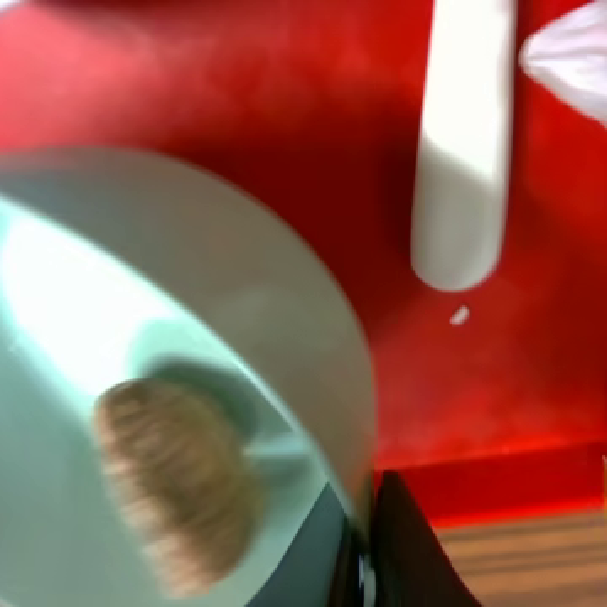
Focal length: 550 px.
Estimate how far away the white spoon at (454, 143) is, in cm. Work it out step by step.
True size ≈ 2.0 cm
Opposite edges: (418, 140), (510, 149)
Size in the image = sqrt((510 - 418)^2 + (149 - 140)^2) = 92 px
Depth = focal length * true size / size in the image = 550 * 2.0 / 92 = 12.0 cm
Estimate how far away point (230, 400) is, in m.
0.132
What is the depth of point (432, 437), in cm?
16.9
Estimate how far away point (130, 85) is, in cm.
11.9
